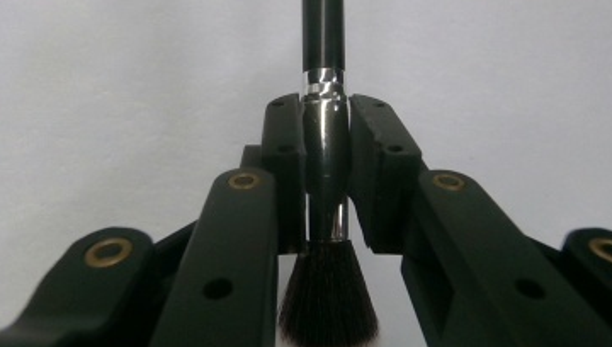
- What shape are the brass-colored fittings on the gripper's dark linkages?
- They are round rings.
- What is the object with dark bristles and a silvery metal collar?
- It is a makeup brush.
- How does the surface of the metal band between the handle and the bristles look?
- Smooth, shiny and reflective
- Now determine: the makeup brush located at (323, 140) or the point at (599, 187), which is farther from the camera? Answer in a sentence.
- The point at (599, 187) is deeper.
